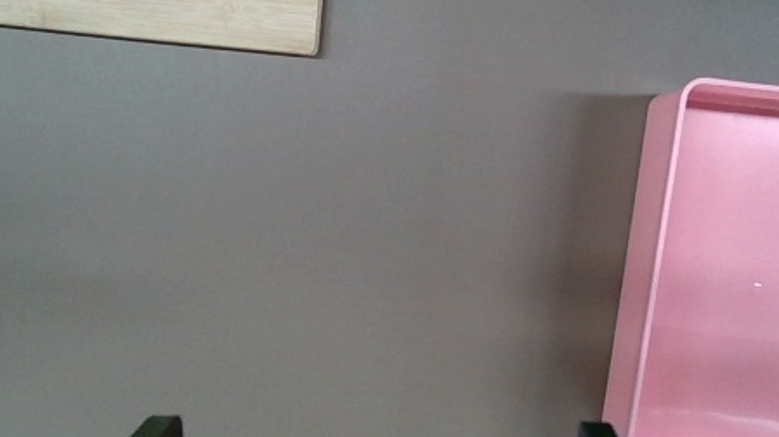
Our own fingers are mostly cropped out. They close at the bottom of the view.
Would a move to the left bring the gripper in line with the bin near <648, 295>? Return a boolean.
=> false
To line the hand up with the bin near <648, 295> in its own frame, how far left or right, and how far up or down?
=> 16.6 cm right, then 4.8 cm down
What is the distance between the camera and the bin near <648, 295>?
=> 47.0 cm
